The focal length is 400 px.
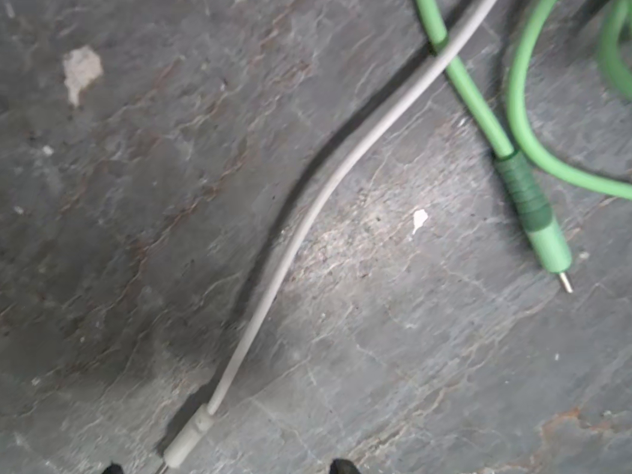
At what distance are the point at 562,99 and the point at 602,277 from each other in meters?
0.052

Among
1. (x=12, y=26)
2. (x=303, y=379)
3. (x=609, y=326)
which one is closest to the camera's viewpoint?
(x=12, y=26)

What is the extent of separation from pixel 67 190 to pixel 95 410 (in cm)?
6.1

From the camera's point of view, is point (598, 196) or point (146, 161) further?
point (598, 196)

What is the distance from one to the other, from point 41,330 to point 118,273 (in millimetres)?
26

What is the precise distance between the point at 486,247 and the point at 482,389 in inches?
1.77

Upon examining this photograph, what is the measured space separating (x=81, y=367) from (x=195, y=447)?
1.68 inches

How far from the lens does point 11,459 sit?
10.2 centimetres

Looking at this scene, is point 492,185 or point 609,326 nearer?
point 492,185

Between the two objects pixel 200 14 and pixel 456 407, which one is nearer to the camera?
pixel 200 14

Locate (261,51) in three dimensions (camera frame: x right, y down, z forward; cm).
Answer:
(-1.3, -3.9, 9.2)

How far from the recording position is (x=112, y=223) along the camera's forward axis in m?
0.092

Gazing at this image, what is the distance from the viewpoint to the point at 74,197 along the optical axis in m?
0.088

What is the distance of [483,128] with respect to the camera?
0.110 m

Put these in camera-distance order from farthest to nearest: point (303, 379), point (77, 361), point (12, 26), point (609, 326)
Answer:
point (609, 326) → point (303, 379) → point (77, 361) → point (12, 26)

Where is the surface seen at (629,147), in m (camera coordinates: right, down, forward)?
(0.078, -0.021, 0.126)

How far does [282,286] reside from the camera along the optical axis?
0.110 m

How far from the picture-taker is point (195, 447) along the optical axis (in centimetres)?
11.7

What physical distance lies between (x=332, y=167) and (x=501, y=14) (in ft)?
0.158

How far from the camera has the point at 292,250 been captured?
0.104 meters

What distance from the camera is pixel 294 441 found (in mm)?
126

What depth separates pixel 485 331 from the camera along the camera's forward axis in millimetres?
132

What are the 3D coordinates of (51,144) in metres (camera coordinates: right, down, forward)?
(-0.061, -0.020, 0.084)
